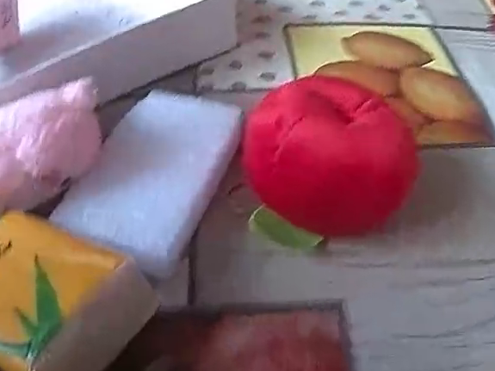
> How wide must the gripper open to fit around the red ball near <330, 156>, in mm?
65 mm
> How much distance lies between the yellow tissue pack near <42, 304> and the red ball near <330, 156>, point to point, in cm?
10.6 cm
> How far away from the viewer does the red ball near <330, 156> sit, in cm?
17.8 cm
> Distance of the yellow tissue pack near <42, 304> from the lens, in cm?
15.1 cm
